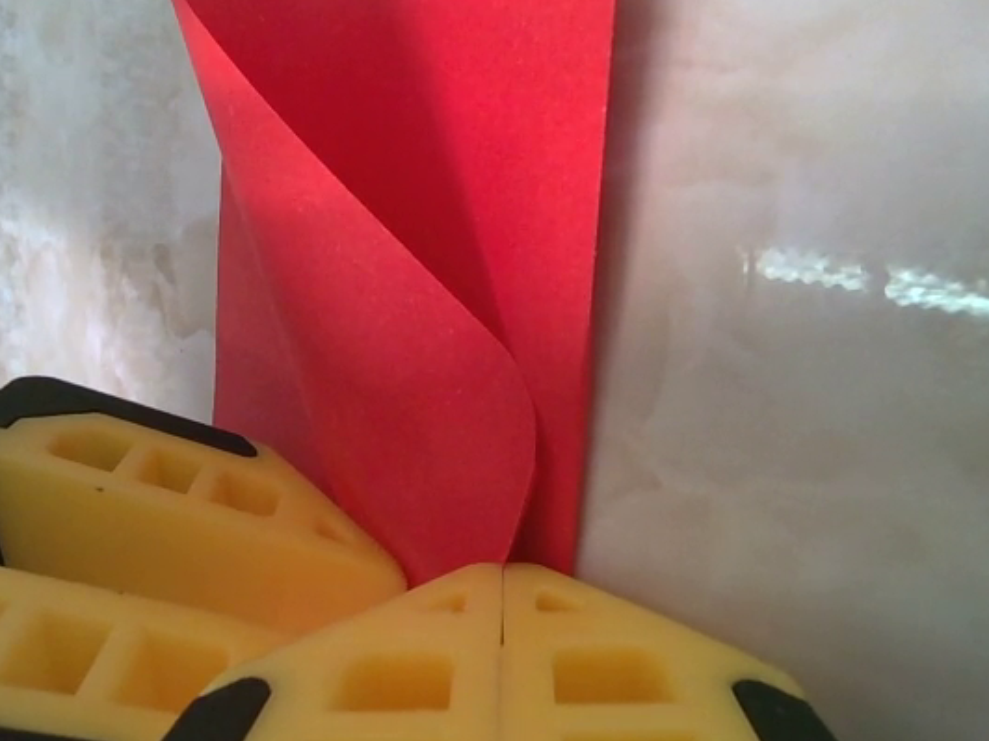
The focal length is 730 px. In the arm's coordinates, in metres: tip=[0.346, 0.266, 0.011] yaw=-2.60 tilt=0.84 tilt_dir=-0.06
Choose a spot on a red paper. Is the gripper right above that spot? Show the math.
Red paper: pixel (409, 114)
Where the gripper would land: (521, 595)
Gap right in the picture ≈ -0.010 m
Gap up in the picture ≈ 0.062 m
Picture right, in the arm's axes = (cos(yaw), sin(yaw)) = (cos(-2.60), sin(-2.60)) = (-0.857, -0.516)
Picture up, in the arm's axes = (-sin(yaw), cos(yaw)) = (0.516, -0.857)
Move = gap right × picture right + gap up × picture up = -0.010 × (-0.857, -0.516) + 0.062 × (0.516, -0.857) = (0.041, -0.048) m
Target = tip + move = (0.346, 0.266) + (0.041, -0.048) = (0.387, 0.218) m
Length of the move = √(0.041² + (-0.048)²) = 0.063 m
Lined up (within 0.02 m)? 0.063 ≥ 0.02, so no
